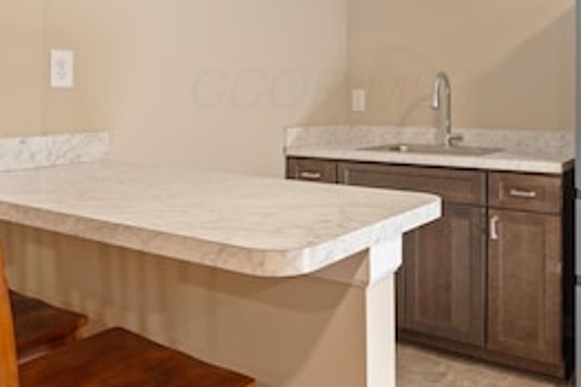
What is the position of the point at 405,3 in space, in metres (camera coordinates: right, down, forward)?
(0.68, -1.12, 3.30)

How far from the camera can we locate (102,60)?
2.18 m

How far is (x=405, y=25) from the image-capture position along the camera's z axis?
10.9 feet

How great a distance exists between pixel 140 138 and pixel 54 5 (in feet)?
1.96

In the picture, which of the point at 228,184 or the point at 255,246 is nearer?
the point at 255,246

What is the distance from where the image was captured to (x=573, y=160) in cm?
253

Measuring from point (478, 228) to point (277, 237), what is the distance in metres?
1.82

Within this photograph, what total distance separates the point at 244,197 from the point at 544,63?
2.17 m

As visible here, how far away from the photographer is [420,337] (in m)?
2.89

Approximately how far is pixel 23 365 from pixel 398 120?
2.54 meters

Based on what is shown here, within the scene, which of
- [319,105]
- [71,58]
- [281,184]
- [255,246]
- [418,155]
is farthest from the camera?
[319,105]

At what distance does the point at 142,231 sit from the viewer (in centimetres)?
108

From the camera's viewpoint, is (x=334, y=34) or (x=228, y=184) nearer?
(x=228, y=184)

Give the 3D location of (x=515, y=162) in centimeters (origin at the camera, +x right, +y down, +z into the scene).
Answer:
(95, -14, 245)

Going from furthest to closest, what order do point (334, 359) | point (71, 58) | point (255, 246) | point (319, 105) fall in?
point (319, 105) → point (71, 58) → point (334, 359) → point (255, 246)

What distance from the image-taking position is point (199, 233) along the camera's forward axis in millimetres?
1024

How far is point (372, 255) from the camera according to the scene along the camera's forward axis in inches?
45.0

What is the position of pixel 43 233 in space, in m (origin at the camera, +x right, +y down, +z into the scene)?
(-0.72, 0.10, 1.84)

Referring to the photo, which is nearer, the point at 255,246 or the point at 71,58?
the point at 255,246

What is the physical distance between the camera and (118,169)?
1.95 meters

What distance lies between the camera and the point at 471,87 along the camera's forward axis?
3.13 meters

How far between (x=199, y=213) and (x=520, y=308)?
1.83m

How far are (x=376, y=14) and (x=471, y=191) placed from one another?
137 centimetres
